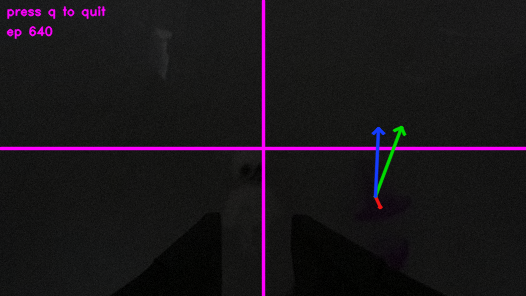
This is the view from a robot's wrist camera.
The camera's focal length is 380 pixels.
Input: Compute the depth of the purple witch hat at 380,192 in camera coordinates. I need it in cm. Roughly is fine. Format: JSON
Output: {"value_cm": 15}
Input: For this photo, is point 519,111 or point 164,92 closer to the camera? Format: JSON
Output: {"value": "point 164,92"}
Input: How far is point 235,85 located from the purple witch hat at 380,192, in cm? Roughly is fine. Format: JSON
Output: {"value_cm": 7}
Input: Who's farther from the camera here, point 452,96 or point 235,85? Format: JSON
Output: {"value": "point 452,96"}
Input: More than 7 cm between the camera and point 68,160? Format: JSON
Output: {"value": true}
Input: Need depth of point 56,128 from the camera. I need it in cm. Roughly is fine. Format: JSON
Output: {"value_cm": 10}
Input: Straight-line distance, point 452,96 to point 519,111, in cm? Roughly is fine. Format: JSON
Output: {"value_cm": 4}
